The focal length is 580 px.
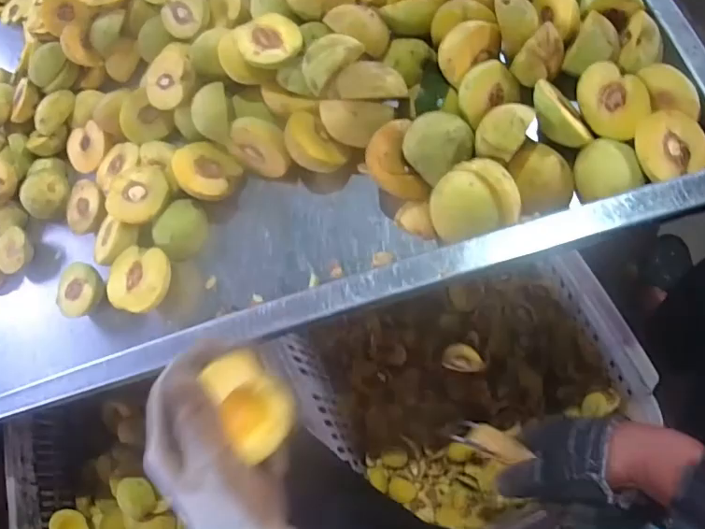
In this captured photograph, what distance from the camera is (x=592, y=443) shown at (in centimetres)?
36.2

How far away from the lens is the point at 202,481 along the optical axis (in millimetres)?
290

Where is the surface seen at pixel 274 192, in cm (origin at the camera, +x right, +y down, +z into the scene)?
(-7.0, -6.7, 52.7)

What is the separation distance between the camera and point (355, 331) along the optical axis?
2.516ft

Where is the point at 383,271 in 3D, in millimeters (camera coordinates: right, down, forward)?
(23, 5, 433)

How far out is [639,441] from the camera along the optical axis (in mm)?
342

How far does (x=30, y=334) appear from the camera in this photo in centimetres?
60.4

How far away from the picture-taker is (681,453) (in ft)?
1.060

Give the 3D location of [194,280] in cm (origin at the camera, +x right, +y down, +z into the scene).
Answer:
(-15.7, 1.5, 55.6)

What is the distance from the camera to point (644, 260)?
0.751 meters

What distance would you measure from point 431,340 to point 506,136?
0.340 metres

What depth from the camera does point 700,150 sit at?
0.390m

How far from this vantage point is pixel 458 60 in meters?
0.458
